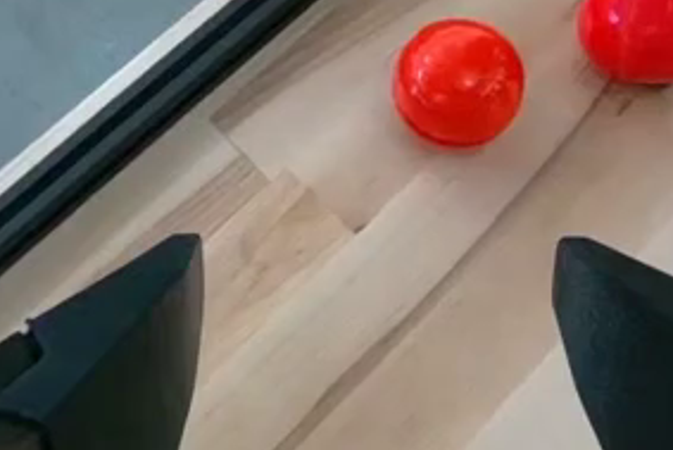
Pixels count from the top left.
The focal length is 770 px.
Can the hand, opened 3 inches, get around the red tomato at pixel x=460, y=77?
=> yes
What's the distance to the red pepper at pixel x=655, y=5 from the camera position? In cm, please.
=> The red pepper at pixel x=655, y=5 sits about 30.3 centimetres away.
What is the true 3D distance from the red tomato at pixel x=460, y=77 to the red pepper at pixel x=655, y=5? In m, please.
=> That's roughly 0.081 metres.
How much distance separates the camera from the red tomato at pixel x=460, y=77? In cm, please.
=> The depth is 30.9 centimetres.
